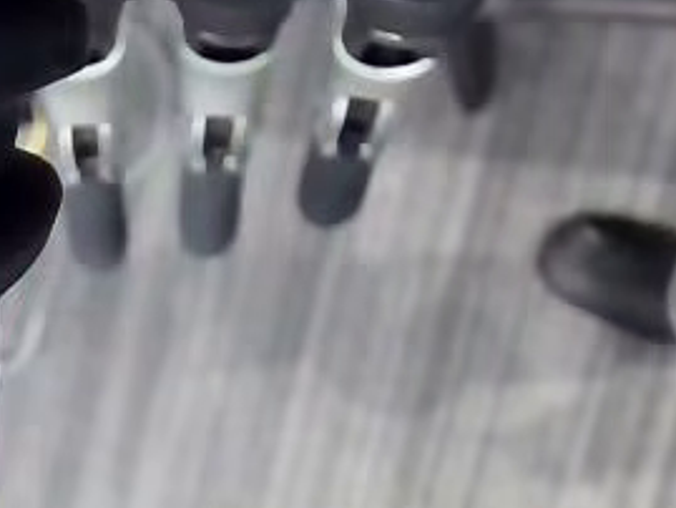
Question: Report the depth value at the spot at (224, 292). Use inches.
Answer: It's about 25.9 inches away.

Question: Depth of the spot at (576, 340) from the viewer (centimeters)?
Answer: I'd say 59.7 centimeters.

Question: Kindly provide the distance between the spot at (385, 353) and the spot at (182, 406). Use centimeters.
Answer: I'd say 18.4 centimeters.

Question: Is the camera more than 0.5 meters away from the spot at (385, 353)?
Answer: yes

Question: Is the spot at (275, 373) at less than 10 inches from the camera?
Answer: no

